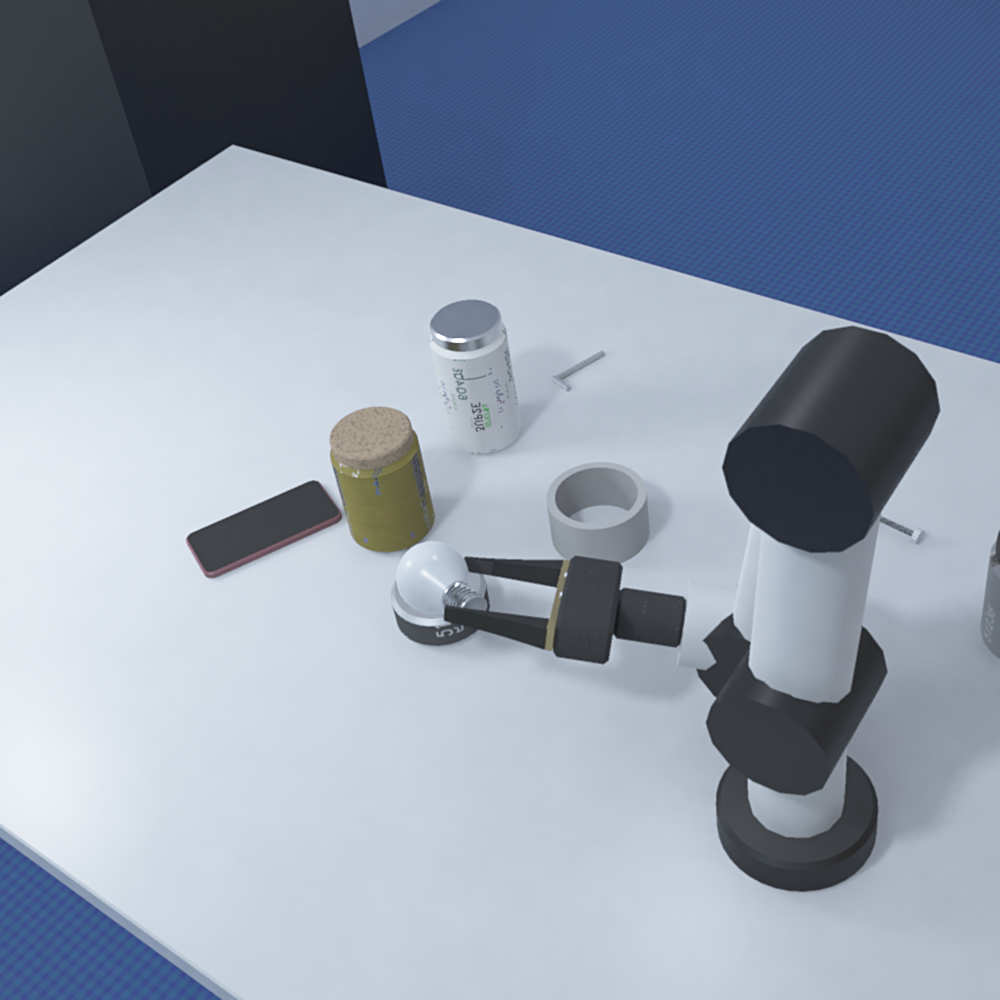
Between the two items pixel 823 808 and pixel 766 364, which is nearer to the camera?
pixel 823 808

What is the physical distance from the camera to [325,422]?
5.000 feet

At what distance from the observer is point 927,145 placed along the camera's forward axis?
334.6 centimetres

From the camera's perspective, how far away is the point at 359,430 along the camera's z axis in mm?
1312

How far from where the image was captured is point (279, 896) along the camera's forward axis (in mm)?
1094

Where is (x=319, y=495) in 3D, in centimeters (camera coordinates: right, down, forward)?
(-17.8, -0.4, 142.4)

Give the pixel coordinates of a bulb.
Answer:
(436, 579)

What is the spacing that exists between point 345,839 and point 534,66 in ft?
10.339

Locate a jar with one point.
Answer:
[475,376]

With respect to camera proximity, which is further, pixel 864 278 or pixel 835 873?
pixel 864 278

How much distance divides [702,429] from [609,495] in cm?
14.0

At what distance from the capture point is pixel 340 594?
4.357 feet

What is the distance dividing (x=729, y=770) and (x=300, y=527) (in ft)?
1.672

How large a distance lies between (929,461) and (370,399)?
0.578 m

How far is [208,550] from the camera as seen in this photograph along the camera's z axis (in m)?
1.385

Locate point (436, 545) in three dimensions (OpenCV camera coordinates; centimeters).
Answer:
(-5.0, 3.6, 113.7)

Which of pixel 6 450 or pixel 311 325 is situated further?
pixel 311 325

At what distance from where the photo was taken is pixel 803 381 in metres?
0.791

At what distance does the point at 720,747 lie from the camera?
3.225 ft
